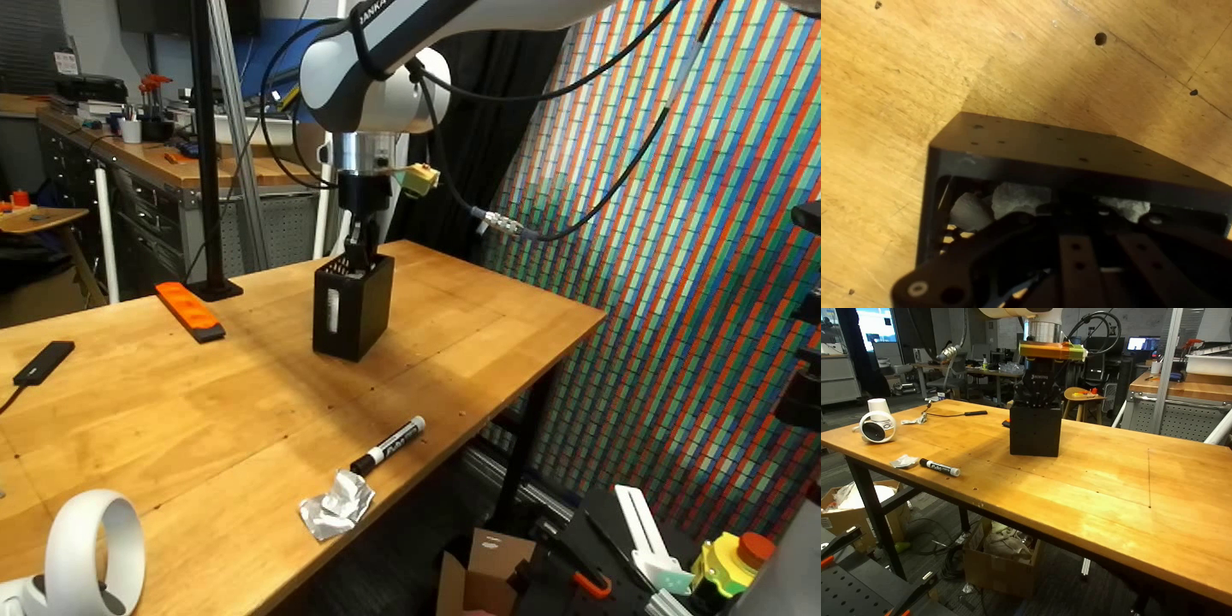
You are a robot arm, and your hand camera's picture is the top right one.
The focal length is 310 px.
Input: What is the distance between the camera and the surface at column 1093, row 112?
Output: Roughly 0.260 meters
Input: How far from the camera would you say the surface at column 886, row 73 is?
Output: Roughly 0.235 meters
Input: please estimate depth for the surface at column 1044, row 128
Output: Roughly 0.235 meters
